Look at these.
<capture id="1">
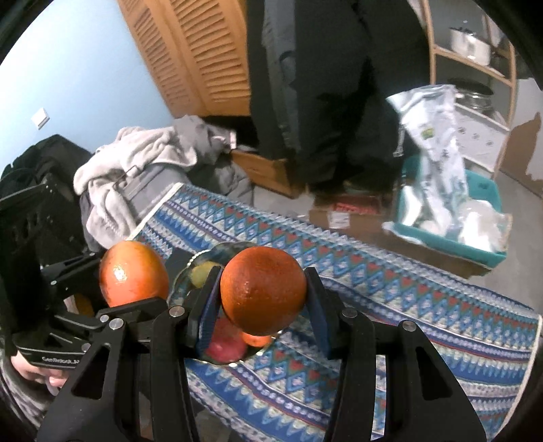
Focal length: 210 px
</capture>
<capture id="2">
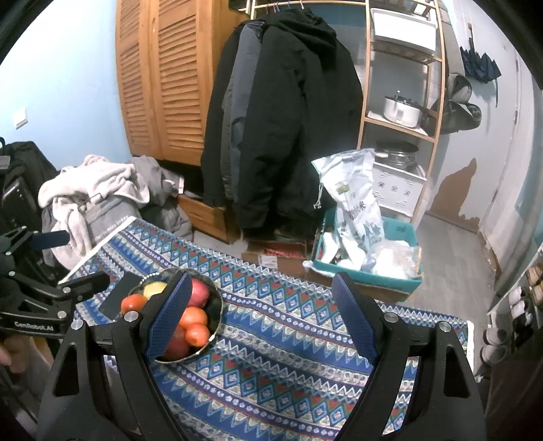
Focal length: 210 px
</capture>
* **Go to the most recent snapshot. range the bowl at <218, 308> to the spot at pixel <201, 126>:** 67.0 centimeters.
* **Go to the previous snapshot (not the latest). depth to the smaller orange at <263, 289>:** 9.2 centimeters.
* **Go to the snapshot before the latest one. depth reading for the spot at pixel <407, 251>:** 41.6 centimeters.
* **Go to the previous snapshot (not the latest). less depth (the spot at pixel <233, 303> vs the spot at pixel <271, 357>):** The spot at pixel <233, 303>.
